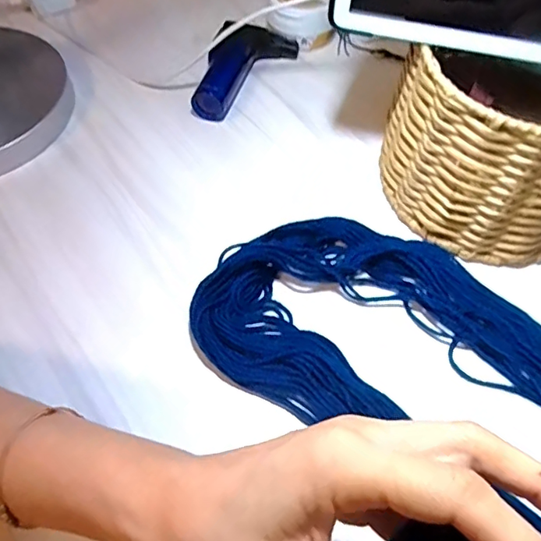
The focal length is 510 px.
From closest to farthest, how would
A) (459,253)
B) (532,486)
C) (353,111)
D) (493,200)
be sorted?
(532,486), (493,200), (459,253), (353,111)

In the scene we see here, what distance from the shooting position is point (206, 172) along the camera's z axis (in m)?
0.411

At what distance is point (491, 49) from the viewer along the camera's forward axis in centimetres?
29.1

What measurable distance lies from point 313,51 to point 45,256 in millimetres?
306

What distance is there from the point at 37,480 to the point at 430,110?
0.906 ft

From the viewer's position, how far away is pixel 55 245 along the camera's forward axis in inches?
13.91

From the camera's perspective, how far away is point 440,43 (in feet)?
0.965

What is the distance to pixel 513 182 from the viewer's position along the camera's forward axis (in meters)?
0.289

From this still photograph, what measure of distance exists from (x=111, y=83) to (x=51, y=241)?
0.604 ft

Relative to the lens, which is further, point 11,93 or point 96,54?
point 96,54

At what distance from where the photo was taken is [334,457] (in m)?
0.154

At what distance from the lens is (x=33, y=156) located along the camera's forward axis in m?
0.393

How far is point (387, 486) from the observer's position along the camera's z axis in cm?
14.8

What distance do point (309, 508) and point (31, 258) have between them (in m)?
0.270

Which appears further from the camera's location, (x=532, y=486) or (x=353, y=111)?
(x=353, y=111)

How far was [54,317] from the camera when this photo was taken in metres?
0.324

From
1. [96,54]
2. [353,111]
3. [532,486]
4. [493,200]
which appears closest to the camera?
[532,486]

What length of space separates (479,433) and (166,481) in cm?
11.0

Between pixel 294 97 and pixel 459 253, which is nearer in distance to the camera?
pixel 459 253

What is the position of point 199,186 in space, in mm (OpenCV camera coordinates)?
(-57, -67, 407)

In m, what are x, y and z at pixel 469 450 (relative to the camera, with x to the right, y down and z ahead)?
(0.067, 0.060, 0.170)

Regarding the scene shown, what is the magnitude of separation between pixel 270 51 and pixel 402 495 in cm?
41.4

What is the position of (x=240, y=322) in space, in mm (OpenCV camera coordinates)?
(-18, 30, 298)
